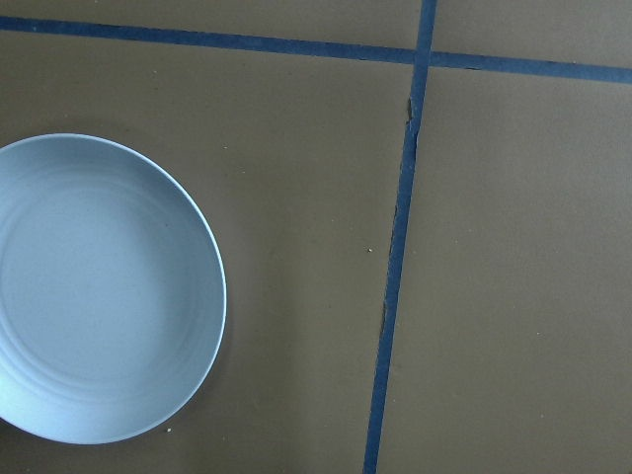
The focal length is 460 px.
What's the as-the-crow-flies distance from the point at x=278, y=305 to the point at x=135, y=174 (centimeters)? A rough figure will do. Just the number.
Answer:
14
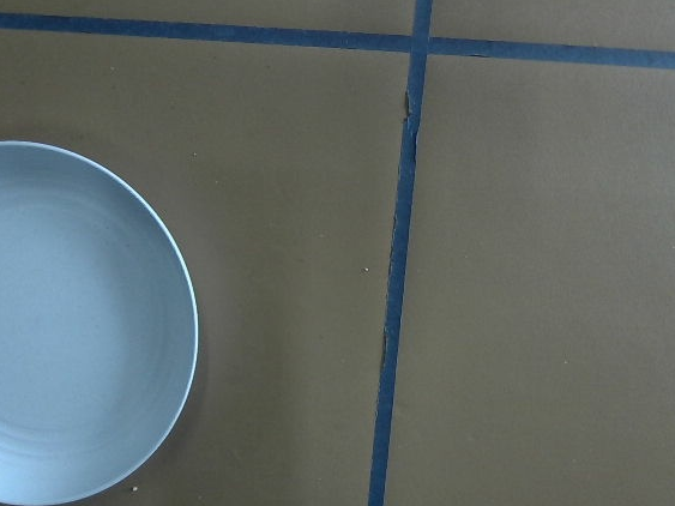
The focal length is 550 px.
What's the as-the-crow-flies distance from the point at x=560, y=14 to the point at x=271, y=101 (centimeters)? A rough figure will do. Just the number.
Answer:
18
